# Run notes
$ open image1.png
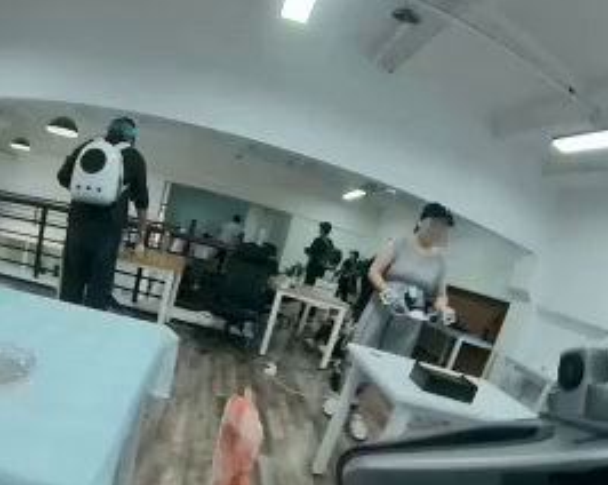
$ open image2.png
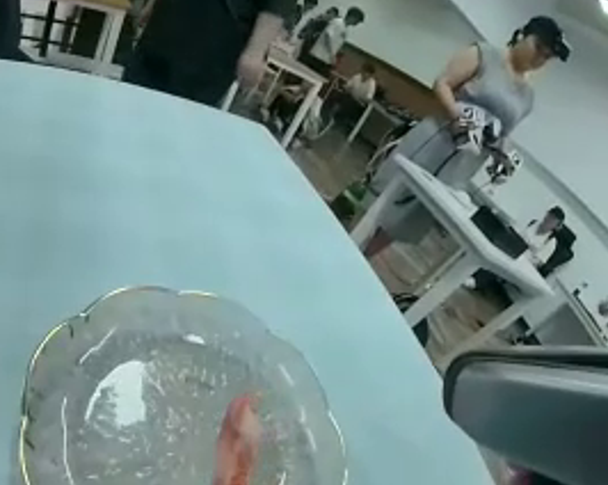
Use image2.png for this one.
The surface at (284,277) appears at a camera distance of 1.0 feet.
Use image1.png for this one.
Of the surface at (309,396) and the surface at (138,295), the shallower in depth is the surface at (309,396).
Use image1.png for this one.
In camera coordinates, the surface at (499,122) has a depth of 12.8 feet.
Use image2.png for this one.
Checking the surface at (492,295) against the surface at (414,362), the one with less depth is the surface at (414,362).
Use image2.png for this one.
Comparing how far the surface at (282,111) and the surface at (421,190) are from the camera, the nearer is the surface at (421,190).
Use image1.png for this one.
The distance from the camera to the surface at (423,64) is 11.5 feet.
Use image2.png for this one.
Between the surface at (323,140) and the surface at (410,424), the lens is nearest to the surface at (410,424).
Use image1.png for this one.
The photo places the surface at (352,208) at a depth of 18.4 feet.
